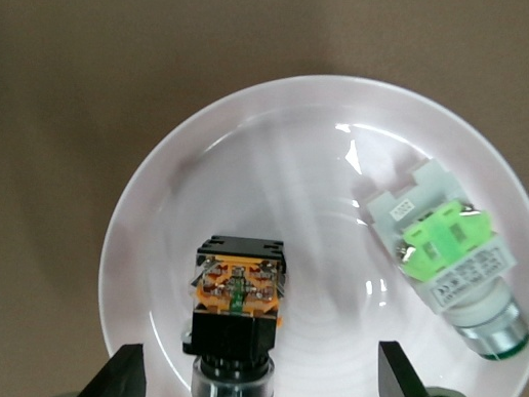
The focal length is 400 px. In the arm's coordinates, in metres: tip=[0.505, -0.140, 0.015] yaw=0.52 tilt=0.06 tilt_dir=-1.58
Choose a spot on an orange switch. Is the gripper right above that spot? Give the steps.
Orange switch: at (234, 316)
Spot straight below the gripper: (261, 349)
Gap right in the picture ≈ -0.010 m
Gap up in the picture ≈ 0.019 m
Picture right, in the arm's axes = (cos(yaw), sin(yaw)) = (cos(0.52), sin(0.52)) = (0.868, 0.497)
Picture up, in the arm's axes = (-sin(yaw), cos(yaw)) = (-0.497, 0.868)
Move = gap right · picture right + gap up · picture up = -0.010 · (0.868, 0.497) + 0.019 · (-0.497, 0.868) = (-0.018, 0.012) m
New position = tip + move = (0.505, -0.140) + (-0.018, 0.012) = (0.487, -0.128) m
Length of the move = √((-0.018)² + 0.012²) = 0.022 m
Lined up (within 0.02 m)? 0.022 ≥ 0.02, so no
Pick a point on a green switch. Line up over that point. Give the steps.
Green switch: at (449, 254)
Spot straight below the gripper: (261, 349)
Gap right in the picture ≈ 0.070 m
Gap up in the picture ≈ 0.043 m
Picture right, in the arm's axes = (cos(yaw), sin(yaw)) = (cos(0.52), sin(0.52)) = (0.868, 0.497)
Picture up, in the arm's axes = (-sin(yaw), cos(yaw)) = (-0.497, 0.868)
Move = gap right · picture right + gap up · picture up = 0.070 · (0.868, 0.497) + 0.043 · (-0.497, 0.868) = (0.039, 0.072) m
New position = tip + move = (0.505, -0.140) + (0.039, 0.072) = (0.544, -0.068) m
Length of the move = √(0.039² + 0.072²) = 0.082 m
Lined up before the move (within 0.02 m)? 0.082 ≥ 0.02, so no
